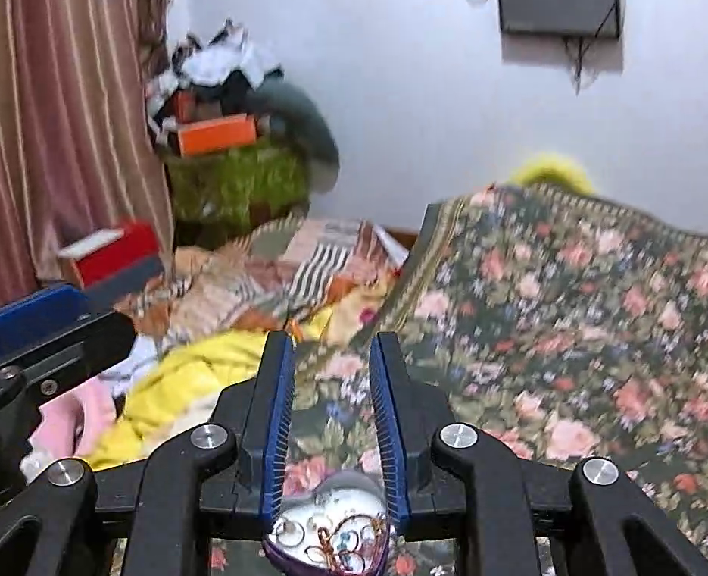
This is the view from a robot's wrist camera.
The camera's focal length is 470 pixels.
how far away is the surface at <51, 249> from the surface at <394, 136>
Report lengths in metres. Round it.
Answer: 1.4 metres
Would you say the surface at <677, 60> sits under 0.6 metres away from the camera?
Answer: no
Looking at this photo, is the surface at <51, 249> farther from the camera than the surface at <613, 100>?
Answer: yes
